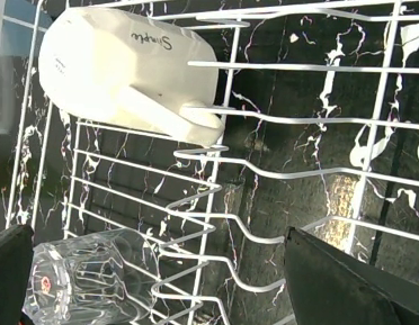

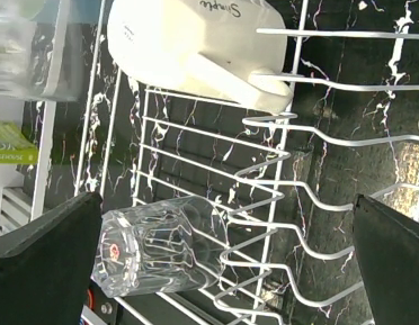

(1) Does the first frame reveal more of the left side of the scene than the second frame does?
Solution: no
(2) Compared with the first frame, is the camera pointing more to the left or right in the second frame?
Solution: left
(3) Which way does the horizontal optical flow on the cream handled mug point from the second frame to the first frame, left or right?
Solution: left
